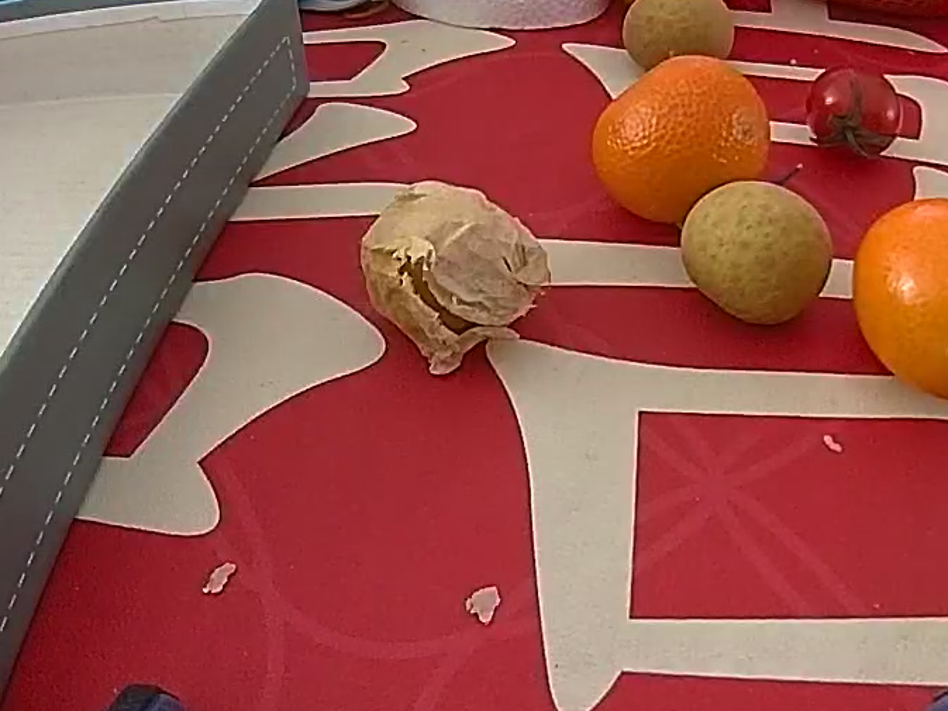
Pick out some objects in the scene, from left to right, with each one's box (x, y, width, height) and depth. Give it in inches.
dried physalis husk fruit: [359, 182, 190, 193], 5.3 in
orange tangerine: [592, 55, 179, 170], 5.9 in
red cherry tomato: [806, 68, 98, 88], 6.9 in

